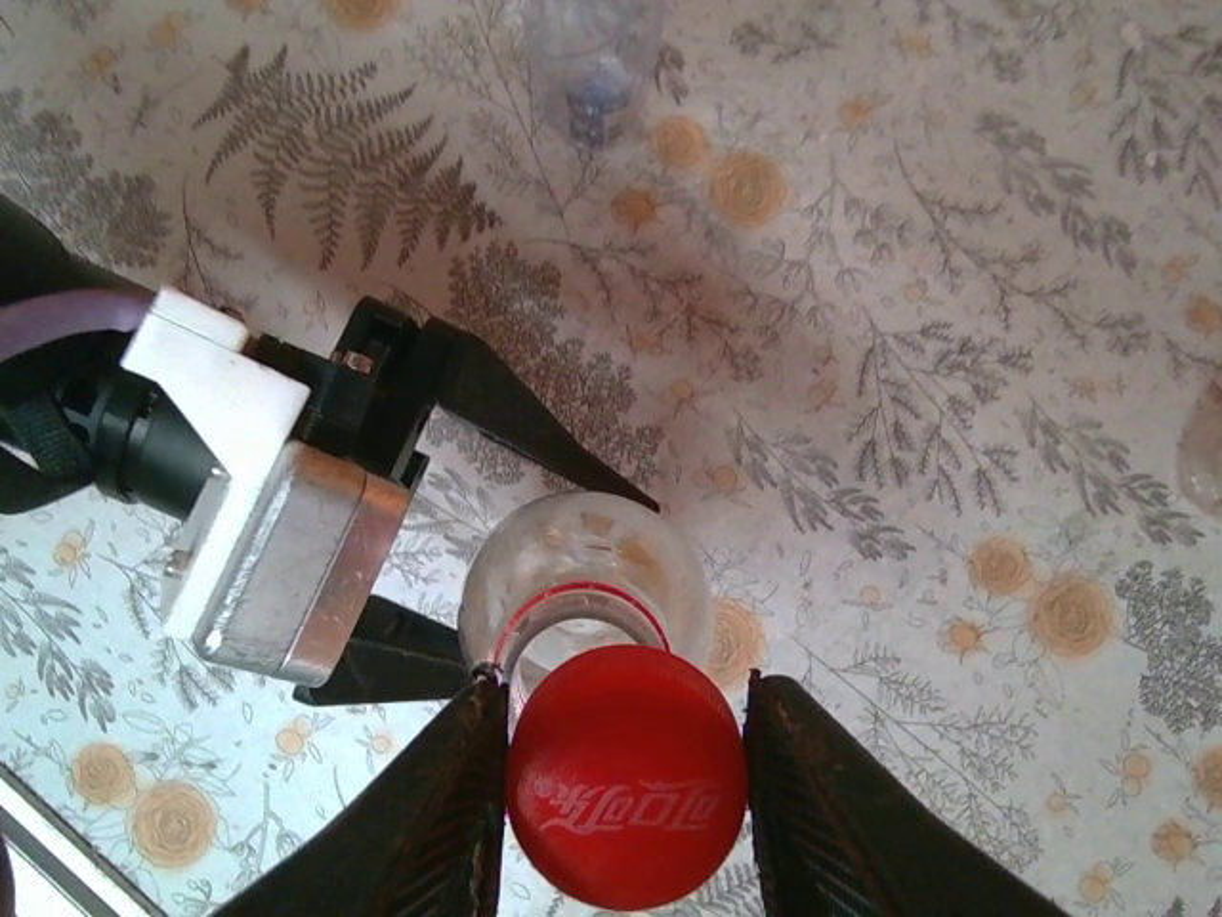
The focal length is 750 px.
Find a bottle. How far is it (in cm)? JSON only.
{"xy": [592, 48], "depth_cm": 28.2}
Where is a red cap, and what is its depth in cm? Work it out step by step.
Pixel: (625, 791)
Opposite edges: (508, 778), (745, 778)
Span in pixels = 745 - 508 = 237 px
Real span ≈ 2.8 cm
Distance = focal length · real span / span in pixels = 750 · 2.8 / 237 = 8.9 cm
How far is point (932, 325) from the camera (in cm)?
36.2
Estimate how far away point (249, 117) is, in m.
0.36
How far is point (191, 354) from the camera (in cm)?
12.6
